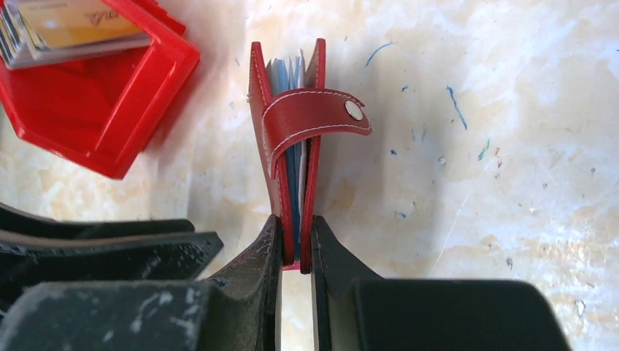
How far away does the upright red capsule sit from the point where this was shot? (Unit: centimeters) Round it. upright red capsule not found
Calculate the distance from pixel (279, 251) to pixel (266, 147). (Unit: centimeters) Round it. 4
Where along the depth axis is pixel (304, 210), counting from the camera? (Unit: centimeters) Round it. 12
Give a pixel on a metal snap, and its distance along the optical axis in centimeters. (354, 111), 13cm
